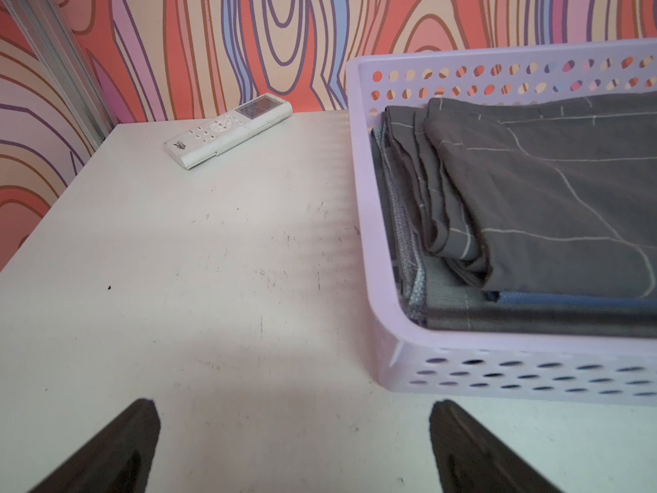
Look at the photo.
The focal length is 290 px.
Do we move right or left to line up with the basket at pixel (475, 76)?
right

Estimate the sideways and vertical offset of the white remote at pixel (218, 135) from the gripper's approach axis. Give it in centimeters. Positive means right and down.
(-8.3, -5.3)

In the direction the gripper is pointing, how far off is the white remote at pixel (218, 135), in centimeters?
28.7

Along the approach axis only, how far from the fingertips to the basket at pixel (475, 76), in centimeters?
23.5

